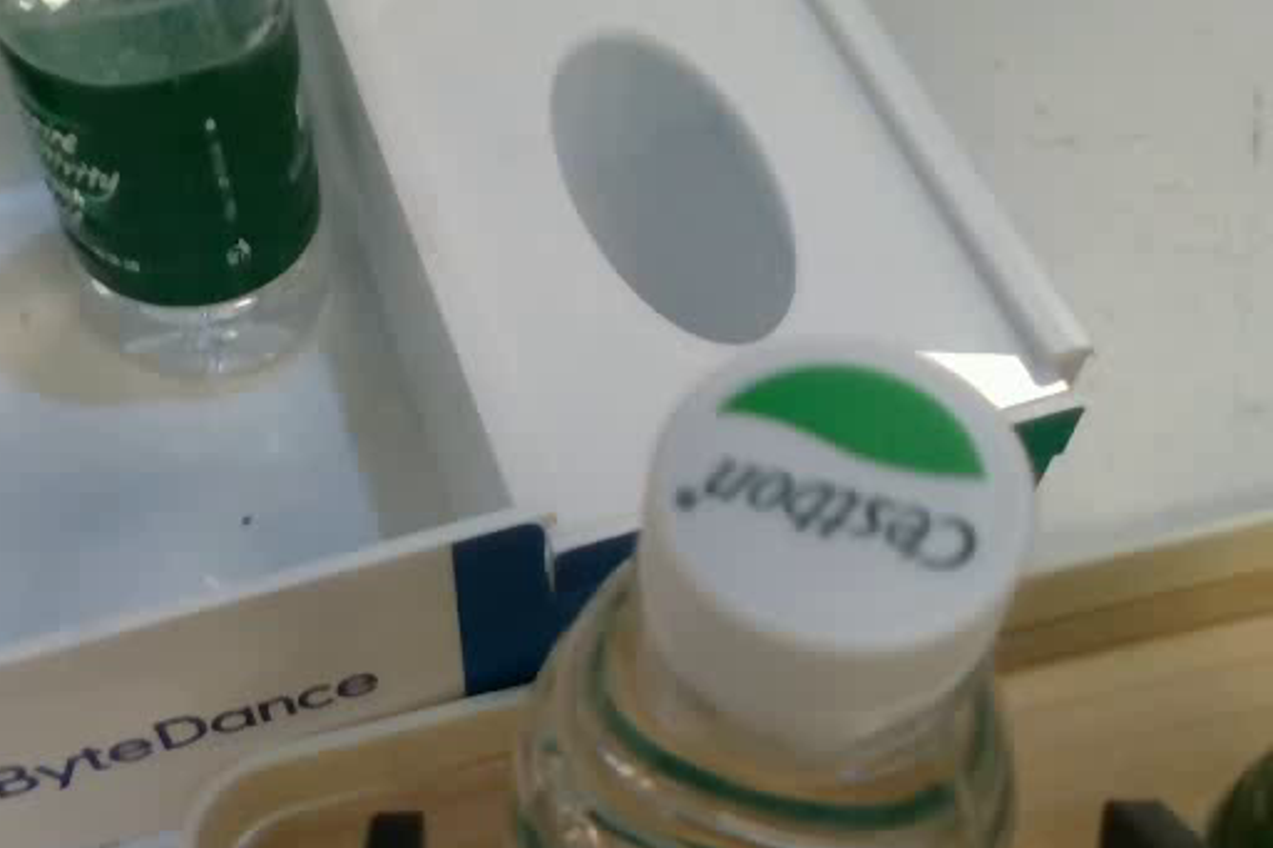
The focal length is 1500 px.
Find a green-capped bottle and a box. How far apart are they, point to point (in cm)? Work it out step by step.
Green-capped bottle: pixel (160, 100), depth ≈ 28.9 cm
Box: pixel (125, 580), depth ≈ 34.5 cm
Difference across the image ≈ 9.4 cm
Depth difference = 34.5 - 28.9 = 5.6 cm
Total distance = √(difference across the image² + depth difference²) = √(9.4² + 5.6²) = 10.9 cm
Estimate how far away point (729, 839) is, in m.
0.146
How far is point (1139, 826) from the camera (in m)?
0.166
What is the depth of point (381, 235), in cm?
33.5
